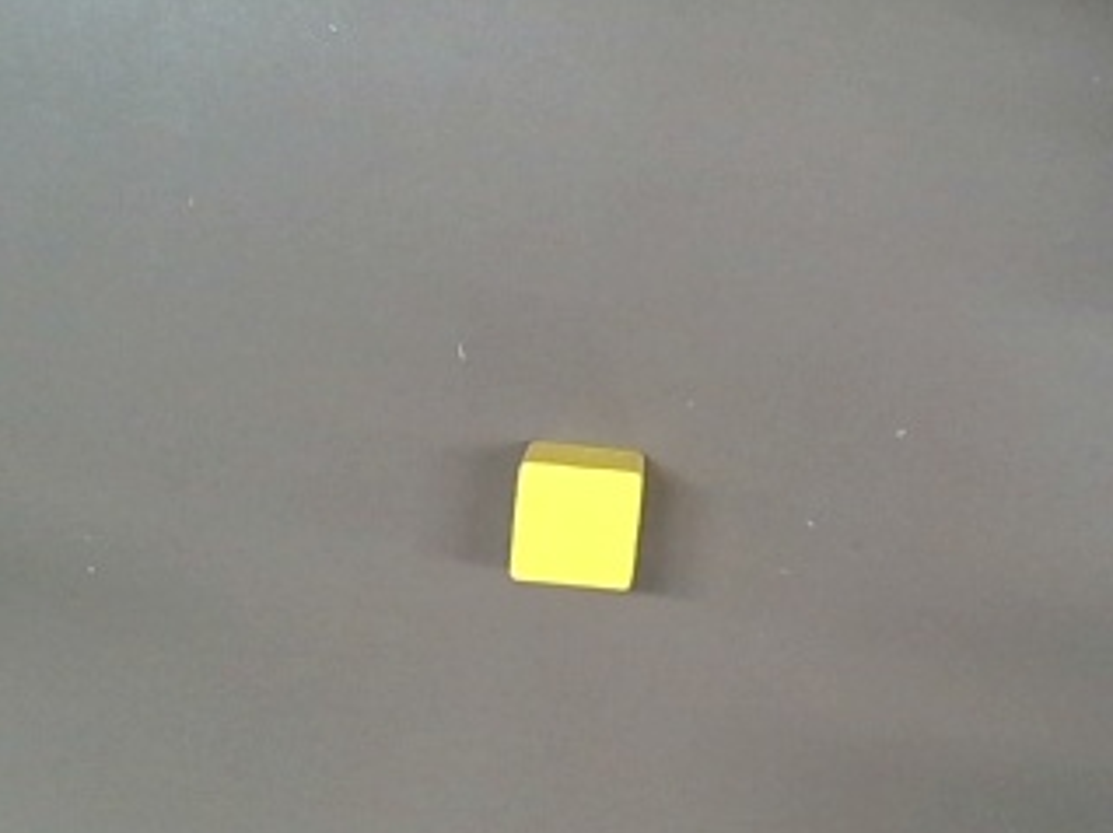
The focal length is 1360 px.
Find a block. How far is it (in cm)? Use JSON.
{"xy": [582, 523], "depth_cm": 55.3}
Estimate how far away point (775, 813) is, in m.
0.622
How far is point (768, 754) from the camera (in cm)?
61.6
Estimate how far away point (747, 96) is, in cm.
56.5
